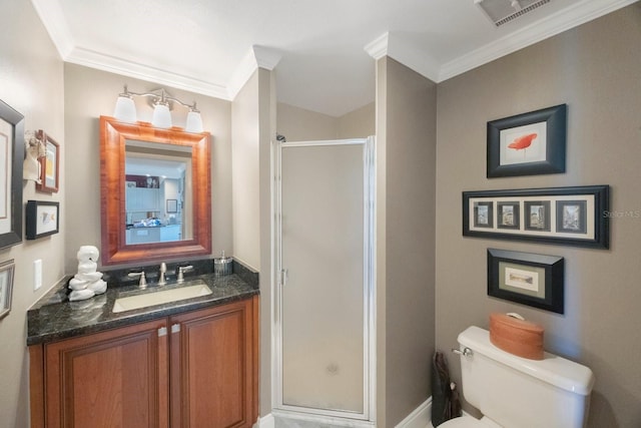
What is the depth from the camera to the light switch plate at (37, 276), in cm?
111.5
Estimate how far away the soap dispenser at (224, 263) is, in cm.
186.5
